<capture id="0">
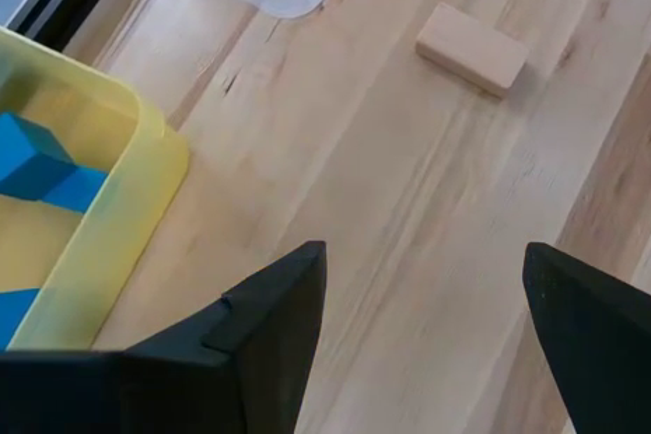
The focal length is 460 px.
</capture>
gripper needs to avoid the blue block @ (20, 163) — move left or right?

Right

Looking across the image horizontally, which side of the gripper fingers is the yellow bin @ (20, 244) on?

Left

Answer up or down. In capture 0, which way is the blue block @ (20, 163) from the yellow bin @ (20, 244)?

Up

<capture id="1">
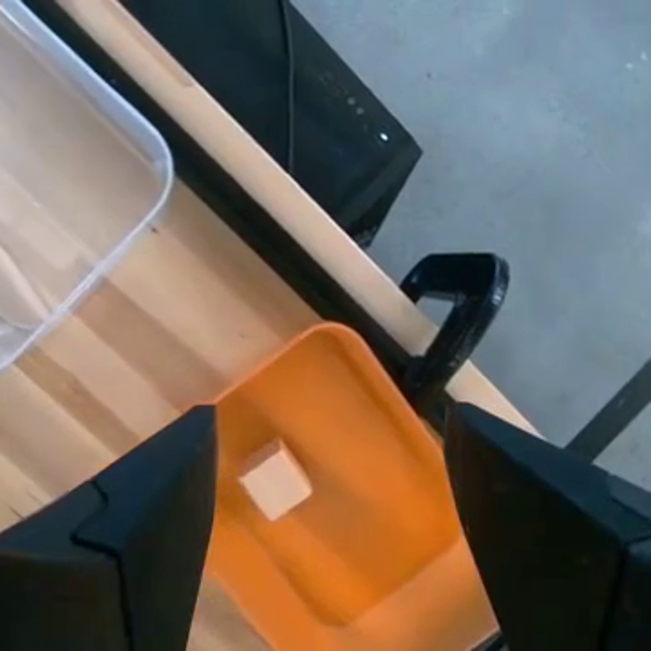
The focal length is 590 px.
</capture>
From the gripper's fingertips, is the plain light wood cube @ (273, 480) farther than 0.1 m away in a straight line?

Yes

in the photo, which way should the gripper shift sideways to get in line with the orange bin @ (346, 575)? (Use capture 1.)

Right

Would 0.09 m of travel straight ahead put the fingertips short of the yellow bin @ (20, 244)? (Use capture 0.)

Yes

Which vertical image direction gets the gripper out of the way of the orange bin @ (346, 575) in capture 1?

Up

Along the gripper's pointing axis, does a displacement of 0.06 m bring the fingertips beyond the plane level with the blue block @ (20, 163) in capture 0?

No

